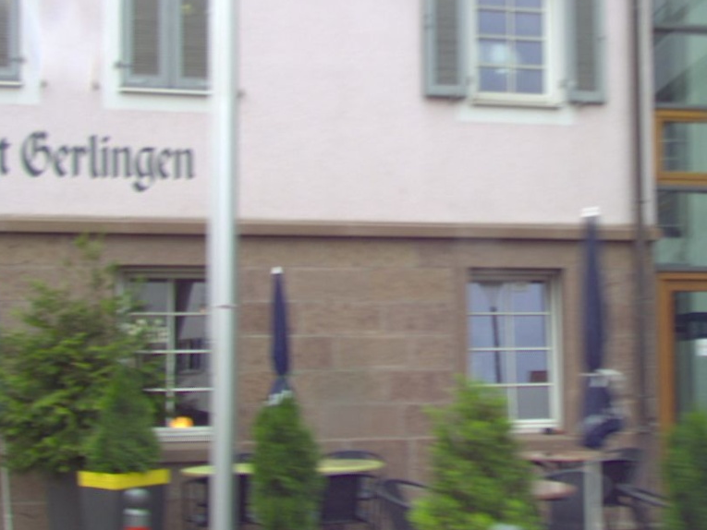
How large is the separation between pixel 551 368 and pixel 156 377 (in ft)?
11.7

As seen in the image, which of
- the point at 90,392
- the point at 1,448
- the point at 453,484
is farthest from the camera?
the point at 453,484

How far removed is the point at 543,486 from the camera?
25.6 ft

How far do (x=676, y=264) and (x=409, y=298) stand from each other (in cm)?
256

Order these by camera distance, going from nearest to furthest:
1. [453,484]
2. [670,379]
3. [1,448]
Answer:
[1,448] < [453,484] < [670,379]

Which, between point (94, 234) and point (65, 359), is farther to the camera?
point (94, 234)

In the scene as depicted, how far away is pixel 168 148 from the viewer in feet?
26.1

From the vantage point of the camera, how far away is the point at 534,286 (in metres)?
8.44

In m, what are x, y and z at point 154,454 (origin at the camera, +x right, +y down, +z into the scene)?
(-1.25, 1.17, 5.88)

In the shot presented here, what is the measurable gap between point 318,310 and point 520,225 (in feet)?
6.27

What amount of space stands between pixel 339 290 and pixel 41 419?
8.58 ft

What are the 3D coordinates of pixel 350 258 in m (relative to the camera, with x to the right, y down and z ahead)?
(-0.02, -0.04, 7.90)

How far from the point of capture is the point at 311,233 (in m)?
7.90

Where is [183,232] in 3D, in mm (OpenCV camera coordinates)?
(-1384, -254, 7819)

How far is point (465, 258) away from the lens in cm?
800

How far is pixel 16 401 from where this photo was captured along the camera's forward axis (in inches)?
249

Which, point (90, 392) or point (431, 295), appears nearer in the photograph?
point (90, 392)

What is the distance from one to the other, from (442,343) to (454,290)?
457 millimetres

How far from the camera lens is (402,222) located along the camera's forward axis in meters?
7.92

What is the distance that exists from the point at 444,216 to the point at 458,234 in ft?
0.69

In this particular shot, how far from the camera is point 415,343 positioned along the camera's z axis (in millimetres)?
7891

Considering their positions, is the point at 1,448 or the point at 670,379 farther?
the point at 670,379

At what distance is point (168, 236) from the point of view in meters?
7.79
